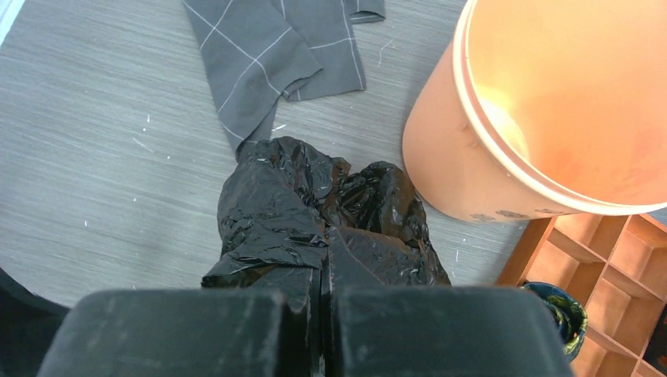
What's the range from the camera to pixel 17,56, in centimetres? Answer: roughly 49.6 cm
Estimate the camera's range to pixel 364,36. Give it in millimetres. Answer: roughly 533 mm
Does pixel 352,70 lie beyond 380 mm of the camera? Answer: yes
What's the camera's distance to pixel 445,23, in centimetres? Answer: roughly 54.7 cm
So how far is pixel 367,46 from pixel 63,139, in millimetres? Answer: roughly 465 mm
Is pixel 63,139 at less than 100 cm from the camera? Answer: yes
